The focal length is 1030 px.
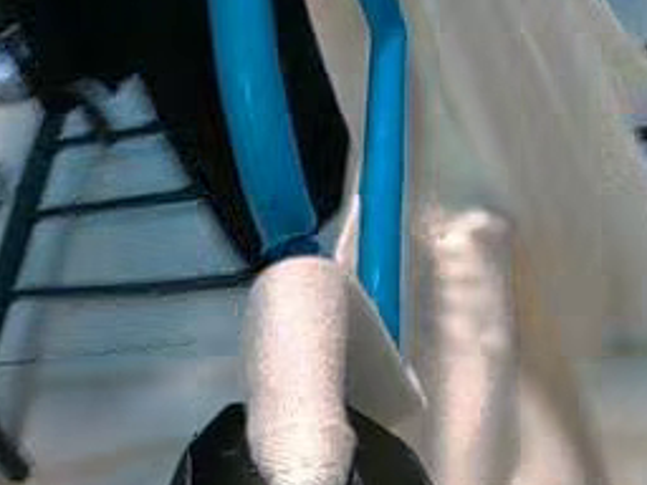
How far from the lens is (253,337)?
9.8 centimetres

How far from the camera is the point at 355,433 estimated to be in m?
0.089

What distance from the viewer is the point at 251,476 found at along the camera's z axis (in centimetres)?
8.2

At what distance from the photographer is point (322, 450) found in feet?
0.274

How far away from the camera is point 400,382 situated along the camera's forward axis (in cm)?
11.7

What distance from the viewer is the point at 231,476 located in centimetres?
8.2
